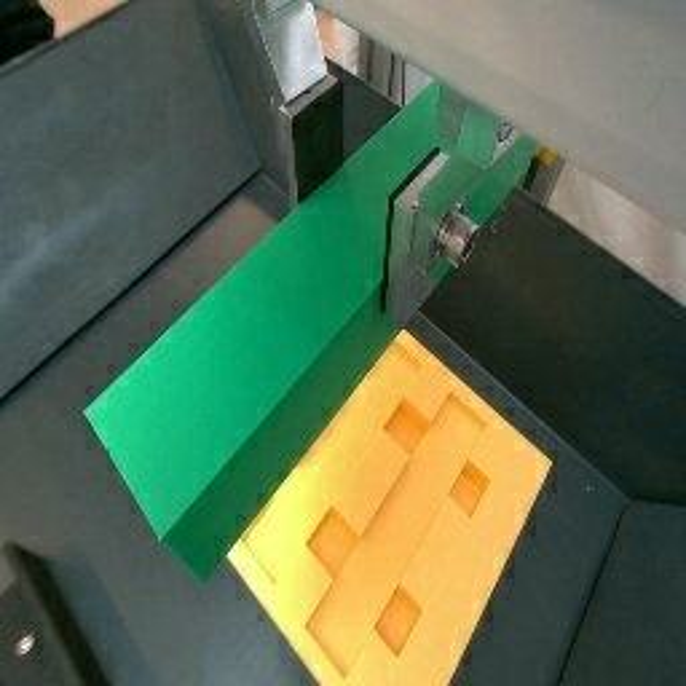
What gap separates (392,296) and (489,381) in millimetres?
376

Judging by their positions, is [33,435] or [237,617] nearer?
[237,617]

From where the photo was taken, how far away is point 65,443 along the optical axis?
1.410 feet

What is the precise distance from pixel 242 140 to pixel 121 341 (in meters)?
0.259

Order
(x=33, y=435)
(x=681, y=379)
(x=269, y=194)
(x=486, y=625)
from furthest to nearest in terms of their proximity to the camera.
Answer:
1. (x=269, y=194)
2. (x=33, y=435)
3. (x=486, y=625)
4. (x=681, y=379)

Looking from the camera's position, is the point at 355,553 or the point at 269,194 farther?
the point at 269,194

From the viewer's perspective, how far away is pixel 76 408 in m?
0.446

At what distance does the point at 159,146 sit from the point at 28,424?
28.5cm

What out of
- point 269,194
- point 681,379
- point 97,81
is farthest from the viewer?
point 269,194

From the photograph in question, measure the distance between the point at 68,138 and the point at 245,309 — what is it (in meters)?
0.484

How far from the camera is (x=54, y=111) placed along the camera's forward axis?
0.469 m

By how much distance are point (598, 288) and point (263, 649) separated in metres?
0.356

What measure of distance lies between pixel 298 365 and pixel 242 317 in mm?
20

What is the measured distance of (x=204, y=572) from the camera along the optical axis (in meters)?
0.115

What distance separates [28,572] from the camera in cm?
33.7

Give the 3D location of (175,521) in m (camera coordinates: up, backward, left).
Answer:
(-0.030, -0.093, 0.036)

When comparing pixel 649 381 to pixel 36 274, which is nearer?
pixel 649 381

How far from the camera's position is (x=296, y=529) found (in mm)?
354

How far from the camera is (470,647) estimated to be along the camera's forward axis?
1.172 ft

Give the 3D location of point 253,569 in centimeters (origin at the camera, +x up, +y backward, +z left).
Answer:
(-13.6, -33.2, 6.5)

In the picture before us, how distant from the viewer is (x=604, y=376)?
1.198 ft

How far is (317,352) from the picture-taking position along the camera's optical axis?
0.370 feet

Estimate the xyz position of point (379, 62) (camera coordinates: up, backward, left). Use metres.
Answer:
(0.262, -0.519, -0.055)
